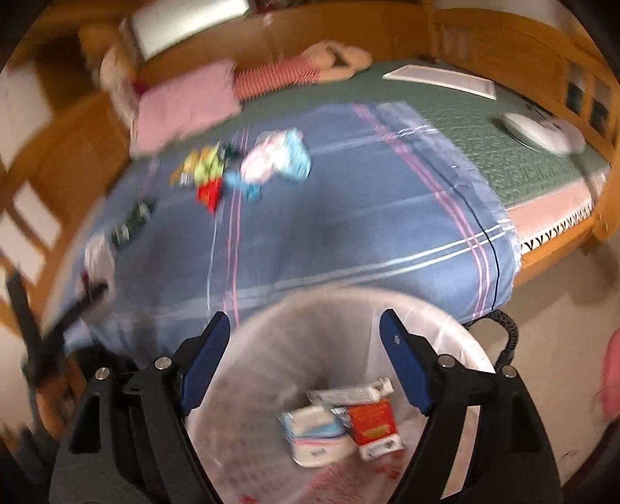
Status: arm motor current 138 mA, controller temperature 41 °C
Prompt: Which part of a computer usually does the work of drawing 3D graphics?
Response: The graphics card (GPU)

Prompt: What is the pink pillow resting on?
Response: The bed

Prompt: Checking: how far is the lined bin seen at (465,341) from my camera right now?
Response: Roughly 0.150 m from the viewpoint.

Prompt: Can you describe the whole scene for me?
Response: A gripper is held over a whitish round container with a few small packets inside. Behind it is a wooden-framed bed with a green cover and a blue striped cloth, where some colourful crumpled items are lying. A pink pillow and other objects are towards the back of the bed.

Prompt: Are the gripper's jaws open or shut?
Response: Open

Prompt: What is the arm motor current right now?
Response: The arm motor current is 138 mA.

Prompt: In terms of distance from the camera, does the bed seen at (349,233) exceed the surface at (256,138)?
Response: No

